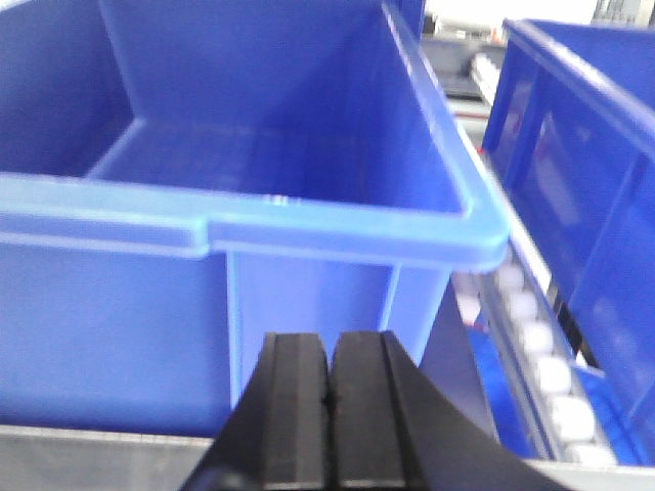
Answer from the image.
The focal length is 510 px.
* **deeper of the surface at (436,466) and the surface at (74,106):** The surface at (74,106).
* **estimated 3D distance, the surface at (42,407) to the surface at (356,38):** 487 mm.
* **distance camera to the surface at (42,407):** 273 mm.
